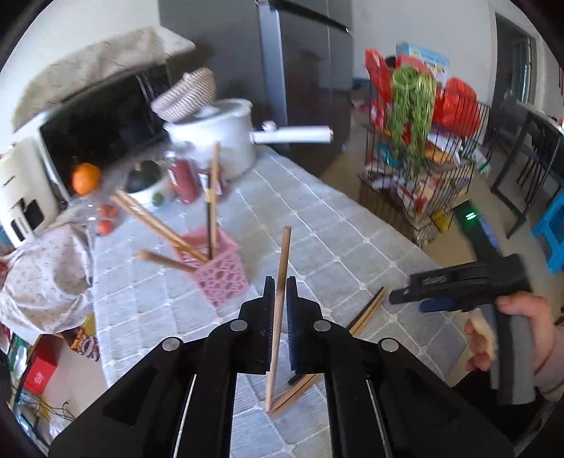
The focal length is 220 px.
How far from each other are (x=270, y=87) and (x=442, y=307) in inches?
27.77

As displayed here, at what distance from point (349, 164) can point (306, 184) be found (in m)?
0.806

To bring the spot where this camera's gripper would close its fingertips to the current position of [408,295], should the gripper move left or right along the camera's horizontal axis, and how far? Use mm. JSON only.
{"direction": "right", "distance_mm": 143}

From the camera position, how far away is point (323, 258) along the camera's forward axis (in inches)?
14.32

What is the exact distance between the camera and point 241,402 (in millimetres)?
208

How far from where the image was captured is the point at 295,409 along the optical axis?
0.648 feet

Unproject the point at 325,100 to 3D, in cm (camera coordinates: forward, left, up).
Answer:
(82.9, -19.4, 57.7)

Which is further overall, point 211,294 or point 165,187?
point 165,187

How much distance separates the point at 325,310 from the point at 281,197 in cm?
27.9

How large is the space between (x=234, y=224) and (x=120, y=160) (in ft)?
1.450

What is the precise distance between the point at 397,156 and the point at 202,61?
2.526ft

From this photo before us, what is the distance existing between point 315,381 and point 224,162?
1.583 feet

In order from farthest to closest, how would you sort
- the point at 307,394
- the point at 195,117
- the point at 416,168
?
the point at 195,117, the point at 416,168, the point at 307,394

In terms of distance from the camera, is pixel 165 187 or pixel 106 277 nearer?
pixel 106 277

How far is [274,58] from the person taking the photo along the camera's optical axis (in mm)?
499

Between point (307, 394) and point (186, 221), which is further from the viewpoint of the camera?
point (186, 221)

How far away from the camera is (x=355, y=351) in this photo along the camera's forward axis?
0.064 meters

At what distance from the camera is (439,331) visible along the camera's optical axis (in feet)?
0.772

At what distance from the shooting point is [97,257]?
0.392m

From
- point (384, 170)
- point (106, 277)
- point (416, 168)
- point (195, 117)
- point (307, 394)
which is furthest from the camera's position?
point (384, 170)

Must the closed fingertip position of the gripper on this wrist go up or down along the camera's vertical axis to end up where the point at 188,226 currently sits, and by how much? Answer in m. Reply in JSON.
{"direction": "up", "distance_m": 0.045}

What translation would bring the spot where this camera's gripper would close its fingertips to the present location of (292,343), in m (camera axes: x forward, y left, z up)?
(-0.056, -0.004, -0.008)

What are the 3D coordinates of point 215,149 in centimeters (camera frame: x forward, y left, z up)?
(27.8, 9.2, 11.3)

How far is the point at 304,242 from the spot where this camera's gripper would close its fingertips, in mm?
268

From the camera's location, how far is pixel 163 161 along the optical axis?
0.515 m

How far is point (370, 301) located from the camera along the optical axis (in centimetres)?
29.4

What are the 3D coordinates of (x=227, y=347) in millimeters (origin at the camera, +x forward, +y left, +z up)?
(66, 19, -41)
